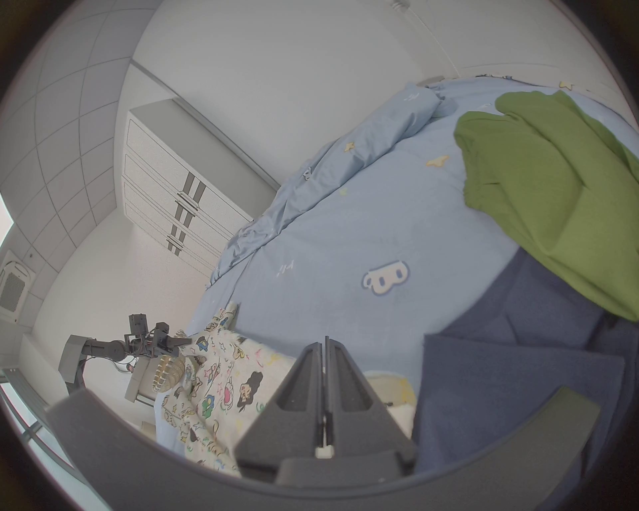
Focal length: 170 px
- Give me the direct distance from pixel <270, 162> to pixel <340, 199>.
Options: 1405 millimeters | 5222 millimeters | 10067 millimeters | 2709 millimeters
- 1405 millimeters
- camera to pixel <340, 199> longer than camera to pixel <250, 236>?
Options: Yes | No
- No
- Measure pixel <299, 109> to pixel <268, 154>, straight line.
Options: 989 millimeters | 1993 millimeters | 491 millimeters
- 491 millimeters
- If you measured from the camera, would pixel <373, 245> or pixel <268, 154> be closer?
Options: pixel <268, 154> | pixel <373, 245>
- pixel <373, 245>
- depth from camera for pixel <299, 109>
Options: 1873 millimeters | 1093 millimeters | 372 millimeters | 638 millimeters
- 1093 millimeters
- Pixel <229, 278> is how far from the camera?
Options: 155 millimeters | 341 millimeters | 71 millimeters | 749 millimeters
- 749 millimeters
